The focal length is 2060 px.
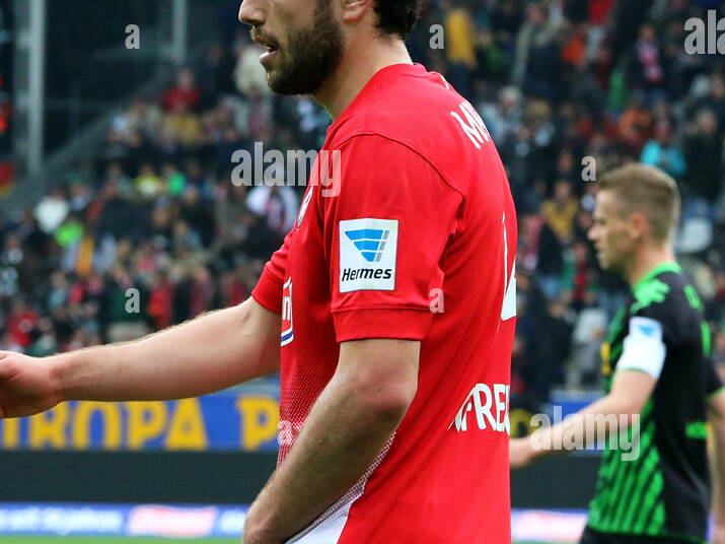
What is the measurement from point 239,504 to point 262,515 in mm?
14319

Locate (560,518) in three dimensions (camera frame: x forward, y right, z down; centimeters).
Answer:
(1727, 164, 204)

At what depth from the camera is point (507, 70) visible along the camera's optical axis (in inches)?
980

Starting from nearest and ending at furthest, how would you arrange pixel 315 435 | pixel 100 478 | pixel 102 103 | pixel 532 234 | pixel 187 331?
1. pixel 315 435
2. pixel 187 331
3. pixel 100 478
4. pixel 532 234
5. pixel 102 103

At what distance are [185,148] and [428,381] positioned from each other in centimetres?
2185

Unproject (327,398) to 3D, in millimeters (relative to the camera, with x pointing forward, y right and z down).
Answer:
(3464, -60, 211)

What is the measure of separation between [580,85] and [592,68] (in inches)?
14.8

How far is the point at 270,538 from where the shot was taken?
3592mm

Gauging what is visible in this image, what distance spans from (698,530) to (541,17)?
1774 cm

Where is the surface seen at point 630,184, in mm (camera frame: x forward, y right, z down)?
(7689, 992, -326)

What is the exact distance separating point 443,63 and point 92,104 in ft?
22.8

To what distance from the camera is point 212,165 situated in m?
24.8

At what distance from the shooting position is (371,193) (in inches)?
138

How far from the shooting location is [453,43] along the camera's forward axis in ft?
81.0

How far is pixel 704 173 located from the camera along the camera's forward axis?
71.3 feet

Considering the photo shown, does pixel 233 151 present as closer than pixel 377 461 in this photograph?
No

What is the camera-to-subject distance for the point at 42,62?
28428mm

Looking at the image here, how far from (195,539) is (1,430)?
3858mm

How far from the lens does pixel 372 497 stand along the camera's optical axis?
3.63 m

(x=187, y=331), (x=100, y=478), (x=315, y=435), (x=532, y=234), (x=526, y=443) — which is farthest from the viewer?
(x=532, y=234)

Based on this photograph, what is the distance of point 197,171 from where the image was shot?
24826 mm

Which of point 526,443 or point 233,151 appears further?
point 233,151

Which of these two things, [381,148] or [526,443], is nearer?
[381,148]
